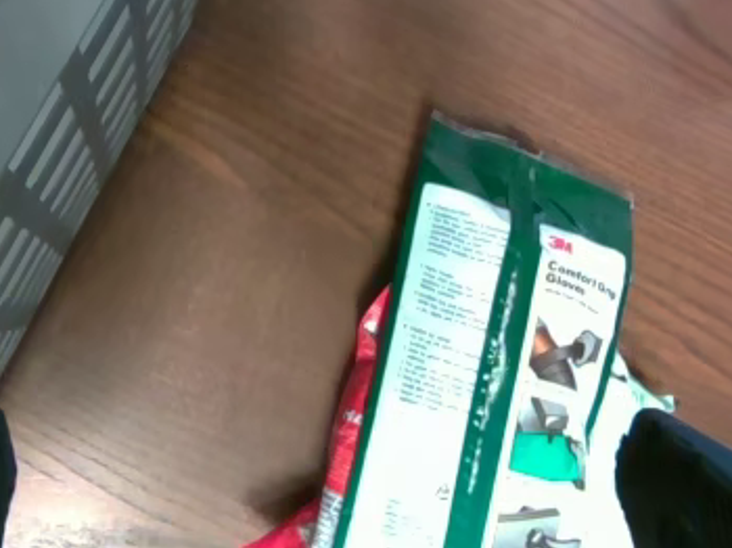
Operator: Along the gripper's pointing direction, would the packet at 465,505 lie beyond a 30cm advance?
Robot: no
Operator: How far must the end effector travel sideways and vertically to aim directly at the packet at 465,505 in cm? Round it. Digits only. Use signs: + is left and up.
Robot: (-8, -20)
